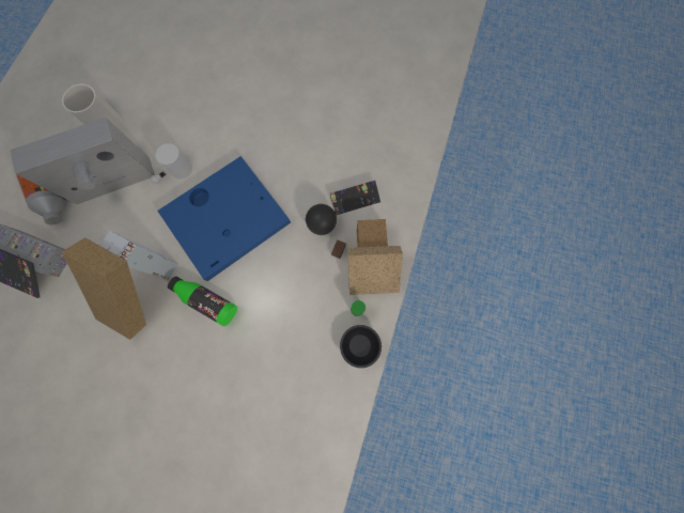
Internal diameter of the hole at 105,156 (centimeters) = 3 cm
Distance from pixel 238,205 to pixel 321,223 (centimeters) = 19 cm
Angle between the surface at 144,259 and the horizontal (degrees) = 90 deg
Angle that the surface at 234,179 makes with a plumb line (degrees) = 90 deg
